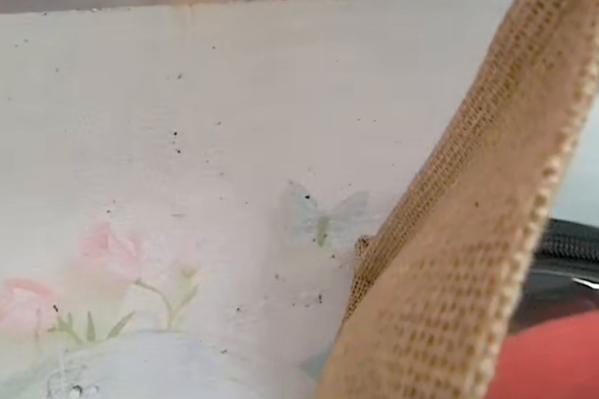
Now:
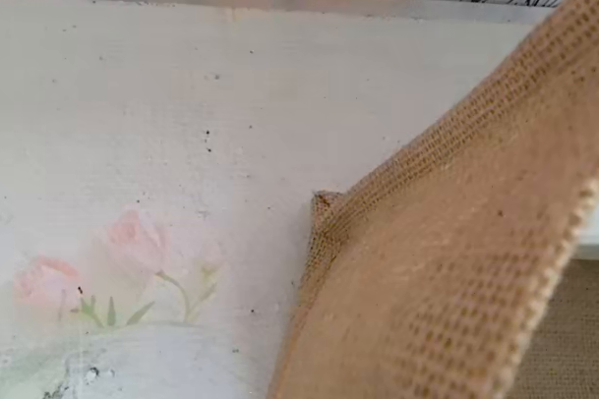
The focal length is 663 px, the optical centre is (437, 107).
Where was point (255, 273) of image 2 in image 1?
[237, 271]
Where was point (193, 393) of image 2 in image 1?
out of view
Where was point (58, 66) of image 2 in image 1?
[12, 83]
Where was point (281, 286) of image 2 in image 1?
[265, 281]
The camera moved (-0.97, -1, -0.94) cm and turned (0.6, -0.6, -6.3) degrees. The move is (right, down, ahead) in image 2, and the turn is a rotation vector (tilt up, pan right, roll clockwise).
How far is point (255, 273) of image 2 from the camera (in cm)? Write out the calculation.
Same point in image 1: (237, 271)
Lens distortion: small, but non-square pixels can throw off triangulation
Depth ≈ 30.7 cm
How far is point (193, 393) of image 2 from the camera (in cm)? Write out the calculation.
Same point in image 1: out of view, so can't triangulate
Depth ≈ 27.7 cm
